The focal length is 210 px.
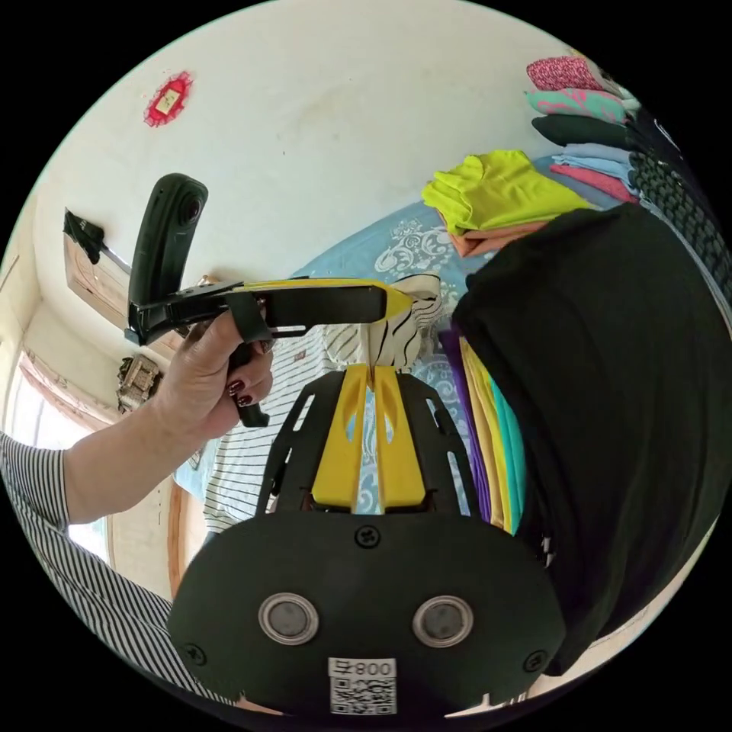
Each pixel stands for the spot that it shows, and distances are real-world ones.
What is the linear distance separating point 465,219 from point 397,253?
290 millimetres

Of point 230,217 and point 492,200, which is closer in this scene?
point 492,200

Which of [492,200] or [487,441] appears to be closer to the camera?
[487,441]

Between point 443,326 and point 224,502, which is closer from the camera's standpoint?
point 443,326

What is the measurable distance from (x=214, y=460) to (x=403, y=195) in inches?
56.29

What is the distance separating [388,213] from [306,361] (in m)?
0.784

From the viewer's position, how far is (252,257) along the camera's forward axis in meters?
1.023

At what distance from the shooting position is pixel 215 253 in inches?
38.15

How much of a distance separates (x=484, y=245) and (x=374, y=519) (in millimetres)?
571

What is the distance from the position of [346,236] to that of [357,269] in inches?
15.14

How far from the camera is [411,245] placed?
2.030 feet

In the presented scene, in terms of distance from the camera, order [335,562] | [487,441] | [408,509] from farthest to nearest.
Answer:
[487,441] > [408,509] > [335,562]

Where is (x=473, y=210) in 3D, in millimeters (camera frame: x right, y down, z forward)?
(231, -355, 359)

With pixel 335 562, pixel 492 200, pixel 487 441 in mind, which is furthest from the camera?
pixel 492 200

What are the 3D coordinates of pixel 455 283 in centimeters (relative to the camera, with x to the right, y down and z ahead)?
(20.4, -21.0, 45.5)

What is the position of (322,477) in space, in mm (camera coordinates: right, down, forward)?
(-15, 34, 64)

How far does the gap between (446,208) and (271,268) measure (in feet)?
3.361

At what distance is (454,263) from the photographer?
486 mm

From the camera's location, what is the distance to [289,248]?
0.994 meters

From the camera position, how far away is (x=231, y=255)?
3.267 ft

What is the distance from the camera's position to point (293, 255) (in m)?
1.030

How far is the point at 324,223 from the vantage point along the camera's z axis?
888 mm

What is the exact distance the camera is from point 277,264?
3.537 ft
